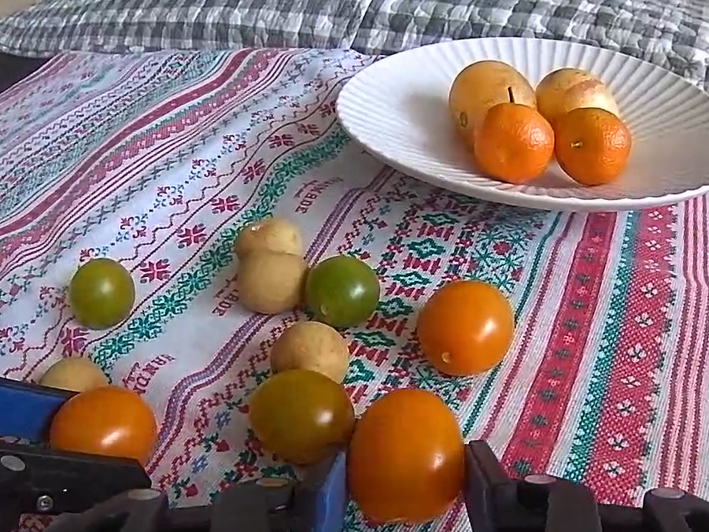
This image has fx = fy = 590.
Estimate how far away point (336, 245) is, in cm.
25.9
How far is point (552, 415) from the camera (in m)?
0.186
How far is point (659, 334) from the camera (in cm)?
20.5
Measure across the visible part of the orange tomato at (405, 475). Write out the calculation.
Actual size ~ 3.3 cm
Endpoints: (405, 389), (405, 522)
Size in pixels = 522 - 389 = 133 px
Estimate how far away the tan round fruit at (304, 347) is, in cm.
19.4
